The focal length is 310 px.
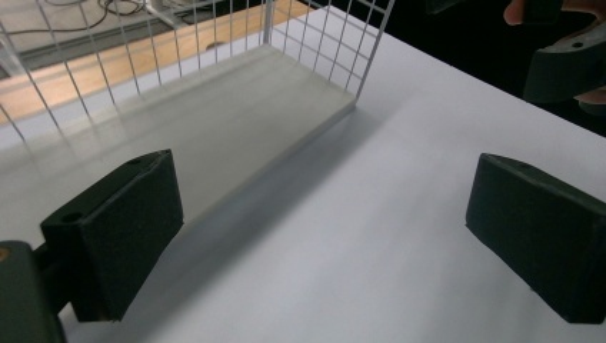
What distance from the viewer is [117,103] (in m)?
0.30

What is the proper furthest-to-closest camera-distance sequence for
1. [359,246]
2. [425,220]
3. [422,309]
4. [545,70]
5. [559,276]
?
[425,220], [359,246], [422,309], [545,70], [559,276]

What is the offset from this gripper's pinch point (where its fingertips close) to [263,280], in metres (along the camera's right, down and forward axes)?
(-0.039, 0.078, 0.115)

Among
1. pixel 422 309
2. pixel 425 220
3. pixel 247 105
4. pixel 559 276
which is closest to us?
pixel 559 276

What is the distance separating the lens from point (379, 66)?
471 millimetres

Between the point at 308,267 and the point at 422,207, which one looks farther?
the point at 422,207

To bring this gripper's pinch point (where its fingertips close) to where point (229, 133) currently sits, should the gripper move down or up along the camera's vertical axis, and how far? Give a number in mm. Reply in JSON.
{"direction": "up", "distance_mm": 39}

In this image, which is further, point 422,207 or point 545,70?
point 422,207

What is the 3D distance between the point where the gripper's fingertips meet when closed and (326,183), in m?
0.19

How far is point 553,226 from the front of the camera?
0.07m

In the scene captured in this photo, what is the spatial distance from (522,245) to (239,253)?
19.9 centimetres

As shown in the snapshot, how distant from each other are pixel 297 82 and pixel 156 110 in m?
0.16

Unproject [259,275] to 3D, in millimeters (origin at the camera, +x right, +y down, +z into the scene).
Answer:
(-32, 76, 229)

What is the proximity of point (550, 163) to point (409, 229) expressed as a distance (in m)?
0.24

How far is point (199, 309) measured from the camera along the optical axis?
207mm

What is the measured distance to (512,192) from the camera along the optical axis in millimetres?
75

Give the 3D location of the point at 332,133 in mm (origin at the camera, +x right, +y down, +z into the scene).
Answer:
(33, -43, 349)

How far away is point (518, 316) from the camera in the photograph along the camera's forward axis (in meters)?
0.24

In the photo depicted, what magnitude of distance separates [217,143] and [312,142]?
10.0cm

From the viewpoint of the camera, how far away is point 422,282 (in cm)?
24.9

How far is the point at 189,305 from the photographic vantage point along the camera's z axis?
20.7cm

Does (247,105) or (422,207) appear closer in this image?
(422,207)

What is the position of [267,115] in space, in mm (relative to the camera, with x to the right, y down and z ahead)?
(-37, -60, 327)

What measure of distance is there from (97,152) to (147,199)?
0.765 ft

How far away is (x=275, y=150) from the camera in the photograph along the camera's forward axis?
0.29 metres

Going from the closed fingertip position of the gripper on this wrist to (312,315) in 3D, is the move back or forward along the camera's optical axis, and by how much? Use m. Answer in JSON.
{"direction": "forward", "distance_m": 0.105}

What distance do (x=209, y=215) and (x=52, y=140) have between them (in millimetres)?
147
